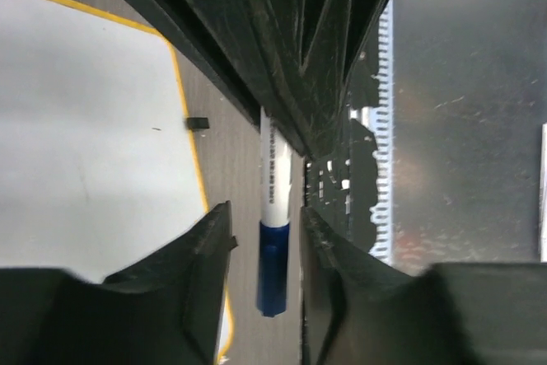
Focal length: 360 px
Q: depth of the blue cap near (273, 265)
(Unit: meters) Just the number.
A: 0.122
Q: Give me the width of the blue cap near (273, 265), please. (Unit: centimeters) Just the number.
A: 1.0
